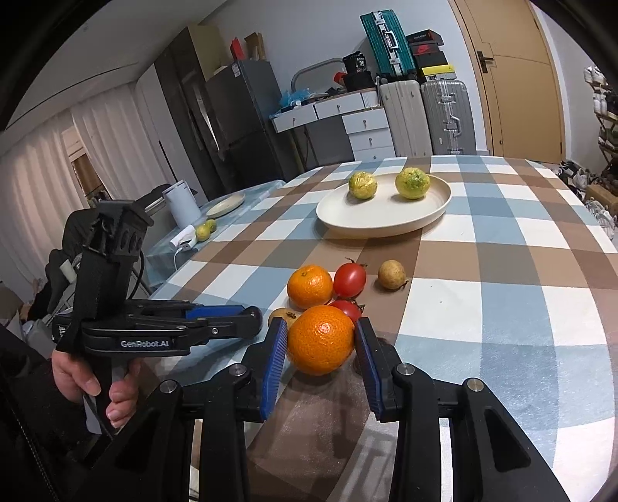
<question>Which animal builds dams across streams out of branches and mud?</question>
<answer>A beaver</answer>
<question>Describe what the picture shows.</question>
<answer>A gripper holds a piece of round orange fruit over a table with a checkered cloth, with other produce and a plate nearby, while a hand holds another gripper on the left.</answer>
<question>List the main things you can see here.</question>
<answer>Oranges, tomatoes, a white plate, yellow-green fruit, a checkered tablecloth, suitcases, grippers, a door</answer>
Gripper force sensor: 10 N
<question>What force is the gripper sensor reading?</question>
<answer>10 N</answer>
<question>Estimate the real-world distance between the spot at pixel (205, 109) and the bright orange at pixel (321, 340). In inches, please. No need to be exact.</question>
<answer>approximately 112 in</answer>
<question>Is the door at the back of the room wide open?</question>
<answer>No, the door is closed.</answer>
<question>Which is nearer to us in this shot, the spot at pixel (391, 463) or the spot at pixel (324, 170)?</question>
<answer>the spot at pixel (391, 463)</answer>
